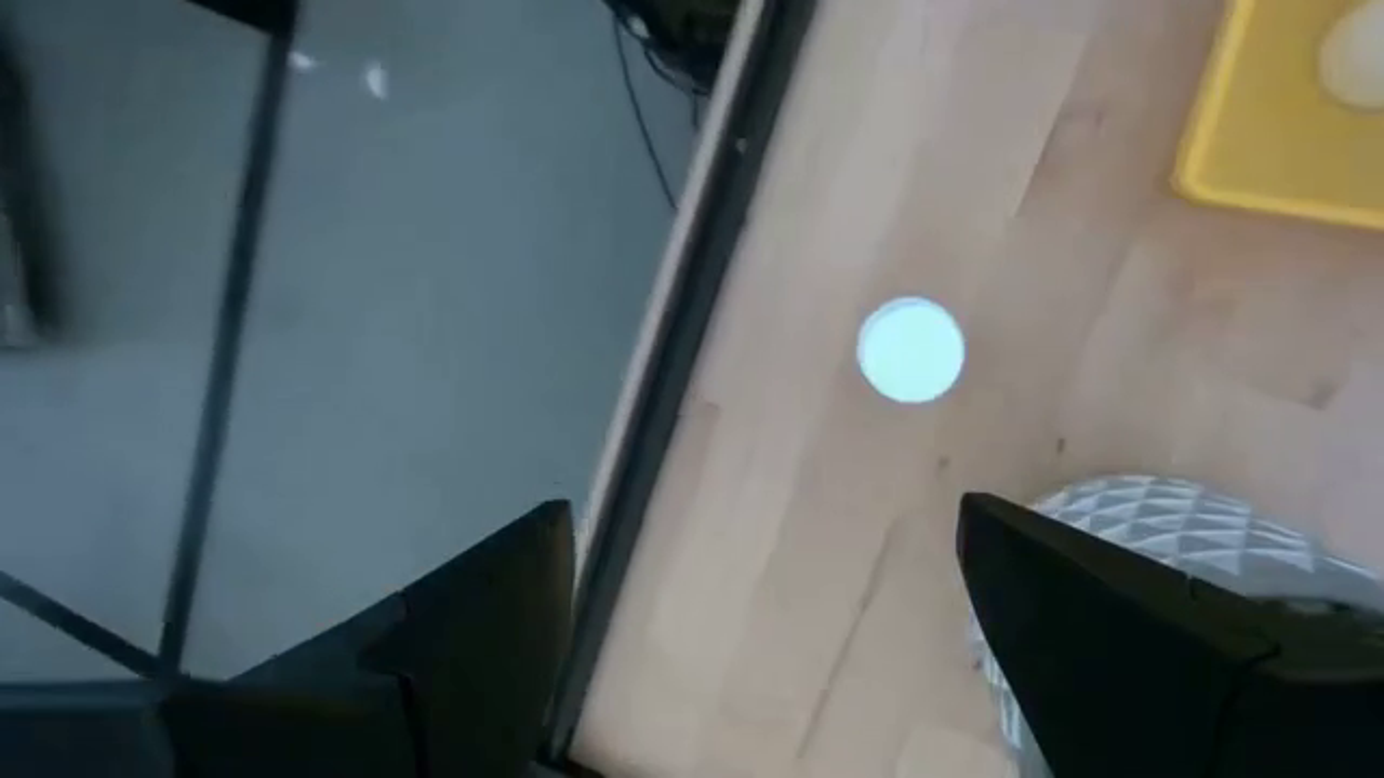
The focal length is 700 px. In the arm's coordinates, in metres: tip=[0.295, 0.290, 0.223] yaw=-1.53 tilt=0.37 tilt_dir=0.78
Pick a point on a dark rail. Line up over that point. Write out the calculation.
Dark rail: pixel (673, 370)
Where the gripper would land: (844, 399)
Gap right in the image ≈ -0.079 m
Gap up in the image ≈ 0.014 m
Image right, in the arm's axes = (cos(yaw), sin(yaw)) = (cos(-1.53), sin(-1.53)) = (0.041, -0.999)
Image up, in the arm's axes = (-sin(yaw), cos(yaw)) = (0.999, 0.041)
Move = gap right * image right + gap up * image up = -0.079 * (0.041, -0.999) + 0.014 * (0.999, 0.041) = (0.011, 0.079) m
New position = tip + move = (0.295, 0.290) + (0.011, 0.079) = (0.306, 0.369) m
Distance to move = sqrt(0.011^2 + 0.079^2) = 0.080 m
Lined up before the move (within 0.02 m)? 0.080 >= 0.02, so no
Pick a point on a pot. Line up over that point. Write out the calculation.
Pot: pixel (1170, 530)
Where the gripper would land: (844, 399)
Gap right in the image ≈ 0.106 m
Gap up in the image ≈ -0.032 m
Image right, in the arm's axes = (cos(yaw), sin(yaw)) = (cos(-1.53), sin(-1.53)) = (0.041, -0.999)
Image up, in the arm's axes = (-sin(yaw), cos(yaw)) = (0.999, 0.041)
Move = gap right * image right + gap up * image up = 0.106 * (0.041, -0.999) + (-0.032) * (0.999, 0.041) = (-0.028, -0.107) m
New position = tip + move = (0.295, 0.290) + (-0.028, -0.107) = (0.267, 0.183) m
Distance to move = sqrt((-0.028)^2 + (-0.107)^2) = 0.111 m
Lined up before the move (within 0.02 m)? 0.111 >= 0.02, so no
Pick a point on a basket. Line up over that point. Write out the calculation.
Basket: pixel (1298, 109)
Where the gripper would land: (844, 399)
Gap right in the image ≈ 0.171 m
Gap up in the image ≈ 0.115 m
Image right, in the arm's axes = (cos(yaw), sin(yaw)) = (cos(-1.53), sin(-1.53)) = (0.041, -0.999)
Image up, in the arm's axes = (-sin(yaw), cos(yaw)) = (0.999, 0.041)
Move = gap right * image right + gap up * image up = 0.171 * (0.041, -0.999) + 0.115 * (0.999, 0.041) = (0.122, -0.166) m
New position = tip + move = (0.295, 0.290) + (0.122, -0.166) = (0.417, 0.124) m
Distance to move = sqrt(0.122^2 + (-0.166)^2) = 0.206 m
Lined up before the move (within 0.02 m)? 0.206 >= 0.02, so no
